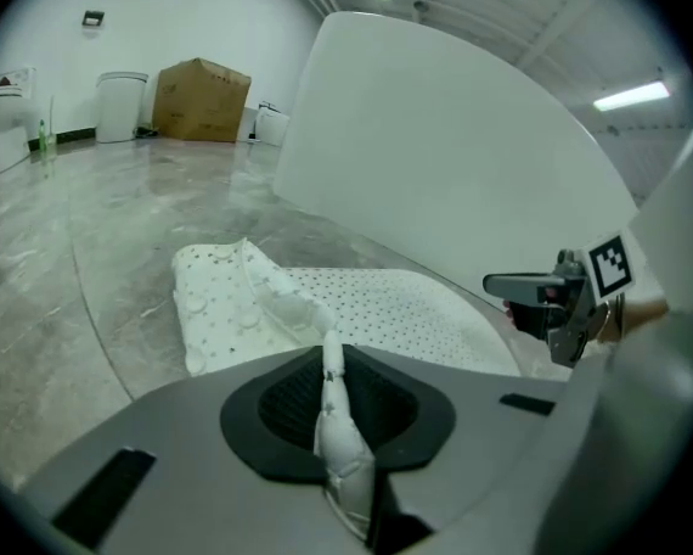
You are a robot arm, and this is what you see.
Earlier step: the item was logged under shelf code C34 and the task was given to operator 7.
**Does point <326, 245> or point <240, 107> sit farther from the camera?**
I'd go with point <240, 107>.

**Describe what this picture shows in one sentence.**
A gripper holds the edge of a white mat with small holes and suction cups, partly folded on a shiny floor beside a large white curved surface, with another gripper at the right.

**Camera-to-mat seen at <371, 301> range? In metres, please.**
0.240 metres or so.

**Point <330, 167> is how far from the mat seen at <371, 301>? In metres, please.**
The distance is about 0.365 metres.

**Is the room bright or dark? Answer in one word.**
Bright

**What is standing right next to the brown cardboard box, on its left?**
A white bin

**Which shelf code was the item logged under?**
Shelf code C34

